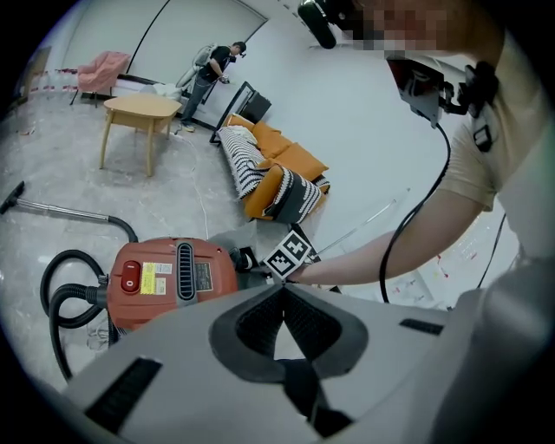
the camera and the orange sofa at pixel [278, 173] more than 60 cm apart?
Yes.

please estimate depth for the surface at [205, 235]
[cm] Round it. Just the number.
76

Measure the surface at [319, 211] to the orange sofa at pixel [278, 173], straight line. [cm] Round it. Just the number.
73

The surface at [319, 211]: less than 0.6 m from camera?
No.

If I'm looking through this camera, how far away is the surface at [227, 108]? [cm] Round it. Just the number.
144

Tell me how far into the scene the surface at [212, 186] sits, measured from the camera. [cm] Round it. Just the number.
112

